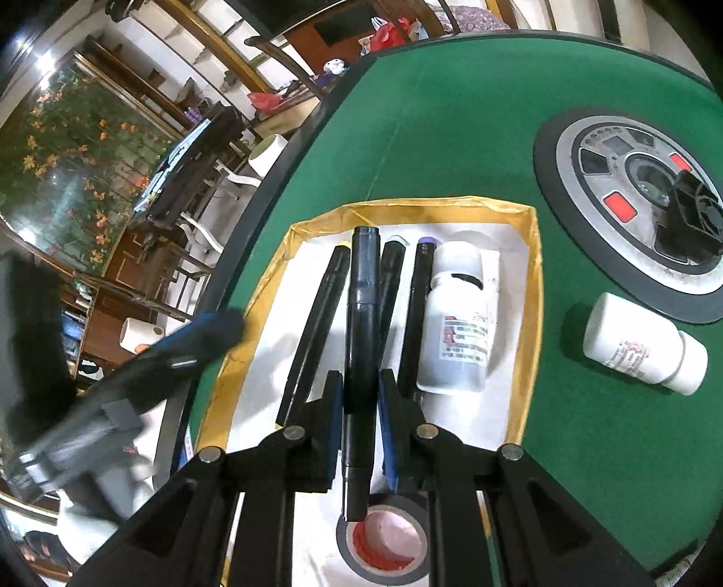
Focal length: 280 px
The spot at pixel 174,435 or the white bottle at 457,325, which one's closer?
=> That's the white bottle at 457,325.
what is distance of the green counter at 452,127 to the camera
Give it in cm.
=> 23.2 cm, roughly.
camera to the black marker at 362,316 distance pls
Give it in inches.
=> About 4.9 in from the camera.
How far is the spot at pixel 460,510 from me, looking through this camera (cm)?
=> Around 4.9 cm.
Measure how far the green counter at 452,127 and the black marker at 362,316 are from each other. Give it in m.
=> Around 0.236 m.
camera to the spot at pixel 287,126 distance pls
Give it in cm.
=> Roughly 203.5 cm.
